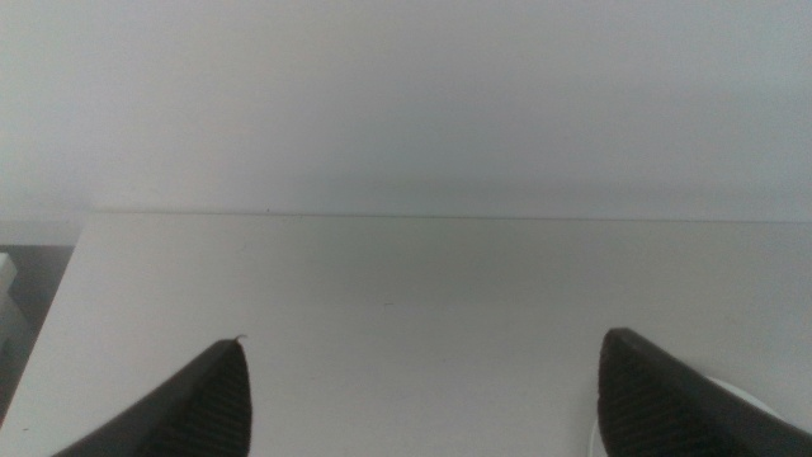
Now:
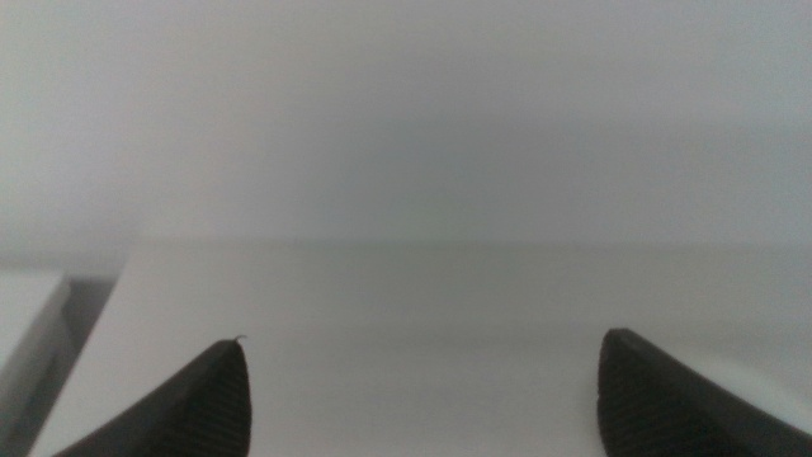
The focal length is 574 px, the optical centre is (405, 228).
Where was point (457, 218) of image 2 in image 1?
[452, 185]
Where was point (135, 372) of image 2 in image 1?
[95, 369]
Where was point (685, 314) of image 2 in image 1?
[691, 299]
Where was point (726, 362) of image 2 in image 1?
[728, 359]
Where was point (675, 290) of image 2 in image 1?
[682, 269]
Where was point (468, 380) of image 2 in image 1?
[456, 381]
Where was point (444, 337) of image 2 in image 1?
[432, 326]
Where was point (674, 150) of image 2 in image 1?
[701, 118]
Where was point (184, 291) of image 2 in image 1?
[149, 265]
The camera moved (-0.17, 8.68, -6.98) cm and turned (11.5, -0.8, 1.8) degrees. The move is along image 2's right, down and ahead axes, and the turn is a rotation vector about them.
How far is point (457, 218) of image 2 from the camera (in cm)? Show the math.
Same point in image 1: (452, 185)
Lens distortion: small
Without the rotation = (452, 185) rotated by (-11.5, 0.8, -1.8) degrees = (461, 299)
Parallax in y = 299 - 218 = 81 px
Pixels from centre = 299 - 228 = 71 px
Depth = (focal length * move down - pixels from centre * move ahead) / parallax = (574 * 8.68 - 71 * (-6.98)) / 81 = (4982.32 - (-495.58)) / 81 = 5477.9 / 81 = 67.6 cm
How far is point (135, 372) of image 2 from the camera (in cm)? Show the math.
Same point in image 1: (95, 369)
Lens distortion: small
Without the rotation = (95, 369) rotated by (-11.5, 0.8, -1.8) degrees = (89, 508)
Parallax in y = 508 - 372 = 136 px
Pixels from centre = 508 - 228 = 280 px
Depth = (focal length * move down - pixels from centre * move ahead) / parallax = (574 * 8.68 - 280 * (-6.98)) / 136 = (4982.32 - (-1954.4)) / 136 = 6936.72 / 136 = 51.0 cm
